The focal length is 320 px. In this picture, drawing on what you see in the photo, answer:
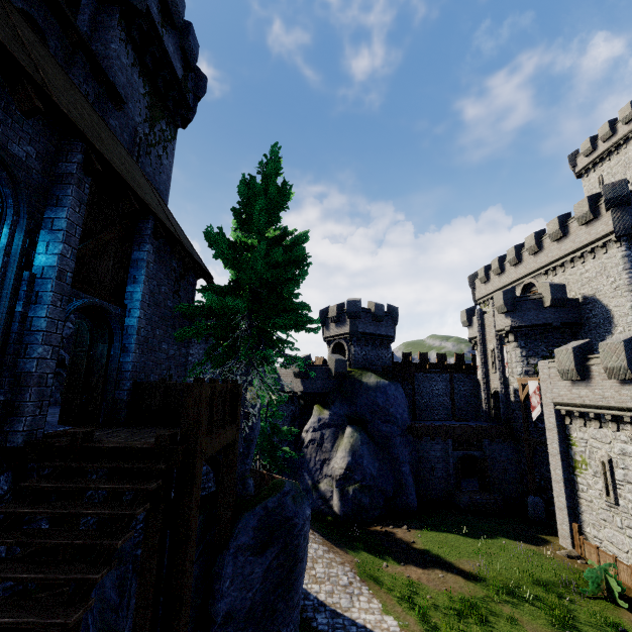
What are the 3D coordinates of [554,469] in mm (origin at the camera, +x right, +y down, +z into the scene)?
(14634, 9447, 19837)

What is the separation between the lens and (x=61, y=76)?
7.69 meters

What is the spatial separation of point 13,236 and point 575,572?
2568 centimetres

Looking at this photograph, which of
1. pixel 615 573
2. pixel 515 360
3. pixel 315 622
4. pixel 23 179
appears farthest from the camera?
pixel 515 360

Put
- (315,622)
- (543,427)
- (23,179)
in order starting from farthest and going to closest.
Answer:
1. (543,427)
2. (315,622)
3. (23,179)

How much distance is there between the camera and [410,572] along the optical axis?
16289 mm

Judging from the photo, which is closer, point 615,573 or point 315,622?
point 315,622

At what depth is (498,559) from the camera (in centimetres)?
1735

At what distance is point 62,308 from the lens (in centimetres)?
613

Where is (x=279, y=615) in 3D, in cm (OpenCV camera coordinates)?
(-99, 810, 875)

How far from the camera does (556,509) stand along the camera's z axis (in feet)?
64.3

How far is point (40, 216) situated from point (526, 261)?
37199 millimetres

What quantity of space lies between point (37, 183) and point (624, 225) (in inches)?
1237

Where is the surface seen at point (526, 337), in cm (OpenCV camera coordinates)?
(1779, 186, 2733)

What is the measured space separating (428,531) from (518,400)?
13.7 meters

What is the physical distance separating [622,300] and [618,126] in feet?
87.4

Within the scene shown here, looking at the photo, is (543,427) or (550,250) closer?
(543,427)

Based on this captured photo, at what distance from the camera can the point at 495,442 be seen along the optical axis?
2715 centimetres

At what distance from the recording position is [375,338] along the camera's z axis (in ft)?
108

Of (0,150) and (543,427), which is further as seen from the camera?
(543,427)

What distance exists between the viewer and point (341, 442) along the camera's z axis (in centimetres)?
2557

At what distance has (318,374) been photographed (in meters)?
30.3

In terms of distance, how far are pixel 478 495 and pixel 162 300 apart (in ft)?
88.4
